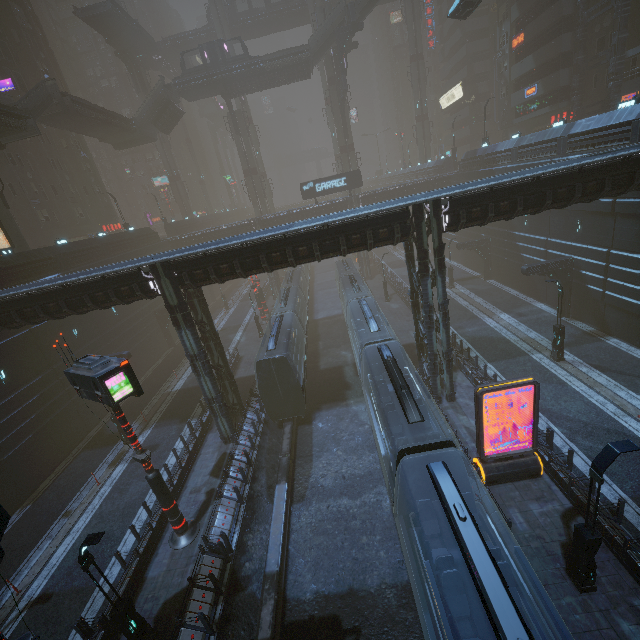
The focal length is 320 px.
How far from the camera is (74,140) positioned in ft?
147

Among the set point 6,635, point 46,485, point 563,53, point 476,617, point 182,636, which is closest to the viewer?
point 476,617

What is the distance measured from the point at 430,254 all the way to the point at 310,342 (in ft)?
100

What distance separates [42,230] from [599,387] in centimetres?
5268

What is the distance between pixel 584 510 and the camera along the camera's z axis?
12023mm

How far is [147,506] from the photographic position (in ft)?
52.6

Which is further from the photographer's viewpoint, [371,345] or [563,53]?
[563,53]

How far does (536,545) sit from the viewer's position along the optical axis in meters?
11.7

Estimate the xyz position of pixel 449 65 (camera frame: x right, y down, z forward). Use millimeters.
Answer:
(24218, -47594, 59844)

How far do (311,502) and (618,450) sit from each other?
43.0 ft

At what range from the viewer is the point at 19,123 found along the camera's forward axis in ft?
84.3

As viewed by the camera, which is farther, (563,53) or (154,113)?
(154,113)

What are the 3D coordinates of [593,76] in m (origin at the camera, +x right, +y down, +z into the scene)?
(28.34, -25.23, 33.16)

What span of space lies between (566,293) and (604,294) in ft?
9.95

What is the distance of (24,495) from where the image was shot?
19906 mm

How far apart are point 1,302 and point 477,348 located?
2948 centimetres

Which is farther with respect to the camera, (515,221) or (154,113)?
(154,113)

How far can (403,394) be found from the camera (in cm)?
1294

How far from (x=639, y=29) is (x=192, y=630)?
53503 mm

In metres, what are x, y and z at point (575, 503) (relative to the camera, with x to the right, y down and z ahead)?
(9.99, 7.18, 12.52)

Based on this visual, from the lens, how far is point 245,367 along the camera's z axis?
30.0 m

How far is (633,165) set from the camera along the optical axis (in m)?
14.4

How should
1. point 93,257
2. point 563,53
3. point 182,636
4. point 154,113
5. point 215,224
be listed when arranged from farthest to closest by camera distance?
point 215,224 → point 154,113 → point 563,53 → point 93,257 → point 182,636
